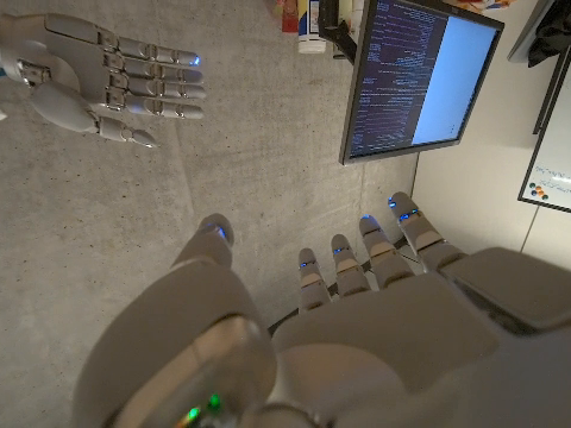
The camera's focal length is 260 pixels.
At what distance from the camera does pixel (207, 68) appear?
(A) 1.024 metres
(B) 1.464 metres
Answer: A
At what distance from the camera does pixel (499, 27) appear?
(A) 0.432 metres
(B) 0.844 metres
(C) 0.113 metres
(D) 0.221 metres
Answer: B
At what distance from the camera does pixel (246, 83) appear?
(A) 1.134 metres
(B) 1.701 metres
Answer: A
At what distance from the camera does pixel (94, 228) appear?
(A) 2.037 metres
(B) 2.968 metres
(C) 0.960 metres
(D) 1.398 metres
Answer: C
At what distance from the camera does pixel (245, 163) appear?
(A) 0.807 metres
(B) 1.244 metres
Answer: B
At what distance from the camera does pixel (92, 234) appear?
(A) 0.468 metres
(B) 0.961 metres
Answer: B
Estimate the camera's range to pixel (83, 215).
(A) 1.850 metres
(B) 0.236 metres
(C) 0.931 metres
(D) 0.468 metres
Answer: C
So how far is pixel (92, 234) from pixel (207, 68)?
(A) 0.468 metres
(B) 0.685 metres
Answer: B
